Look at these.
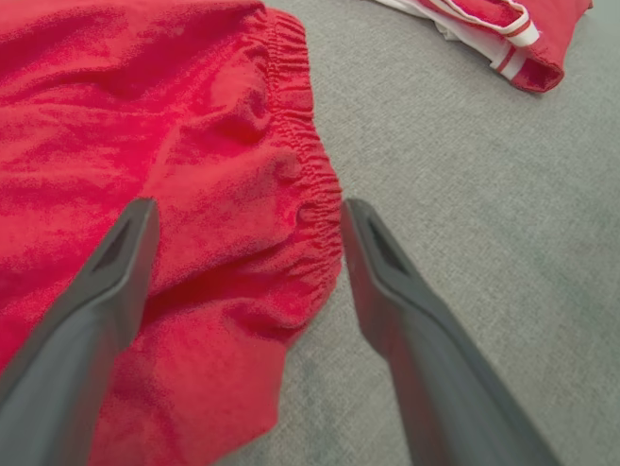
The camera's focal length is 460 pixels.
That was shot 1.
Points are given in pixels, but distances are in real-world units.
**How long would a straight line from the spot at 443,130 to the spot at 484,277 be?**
8.8cm

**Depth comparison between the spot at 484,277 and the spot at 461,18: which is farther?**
the spot at 461,18

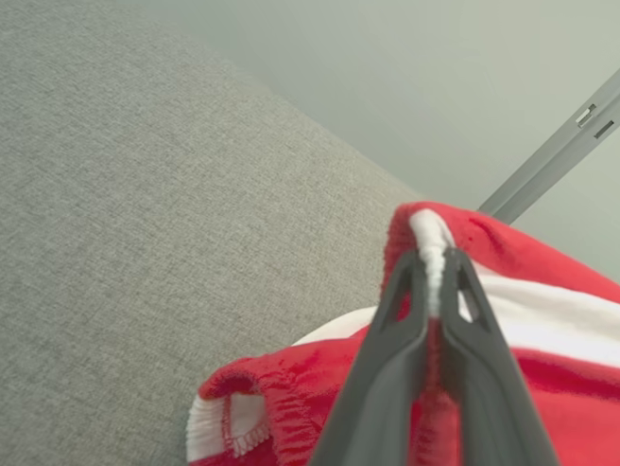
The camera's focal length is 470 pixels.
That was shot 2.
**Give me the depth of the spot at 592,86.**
57.6cm

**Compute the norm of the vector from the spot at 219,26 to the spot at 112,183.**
49.9cm

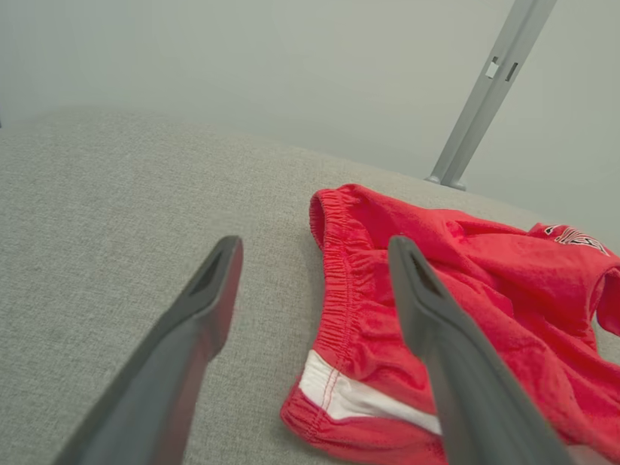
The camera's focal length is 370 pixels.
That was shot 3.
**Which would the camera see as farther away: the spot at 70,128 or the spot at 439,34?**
the spot at 439,34

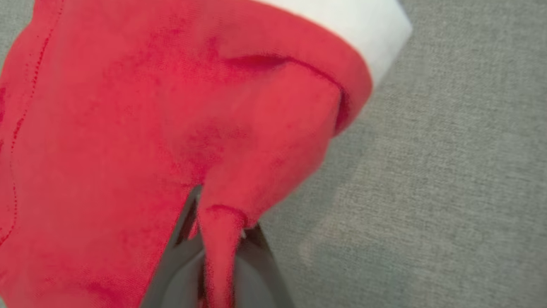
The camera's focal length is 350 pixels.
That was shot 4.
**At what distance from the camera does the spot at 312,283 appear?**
15.4cm

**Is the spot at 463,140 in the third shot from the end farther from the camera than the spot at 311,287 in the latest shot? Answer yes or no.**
yes

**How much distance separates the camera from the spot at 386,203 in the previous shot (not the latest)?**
24.5cm

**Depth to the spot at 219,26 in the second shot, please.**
65.4cm

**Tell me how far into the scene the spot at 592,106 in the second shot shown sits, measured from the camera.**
59.3cm

